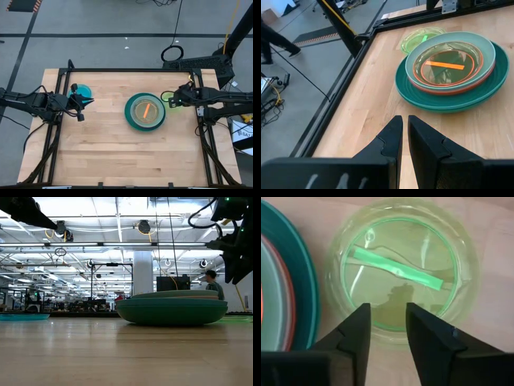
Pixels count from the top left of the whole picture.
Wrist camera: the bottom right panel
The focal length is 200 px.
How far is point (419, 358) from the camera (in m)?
0.084
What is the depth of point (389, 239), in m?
0.222
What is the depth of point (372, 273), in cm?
21.9
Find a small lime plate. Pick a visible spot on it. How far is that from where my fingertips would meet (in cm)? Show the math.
Where the fingertips would meet: pixel (387, 310), depth ≈ 10.9 cm
Small lime plate: pixel (401, 269), depth ≈ 21.5 cm
Ahead = object depth - fingertip depth = 21.5 - 10.9 = 10.6 cm
Right of the fingertips ≈ 2.6 cm
Down from the fingertips ≈ -2.6 cm
Straight-line distance = sqrt(ahead^2 + right^2 + down^2) = sqrt(10.6^2 + 2.6^2 + (-2.6)^2) = 11.2 cm
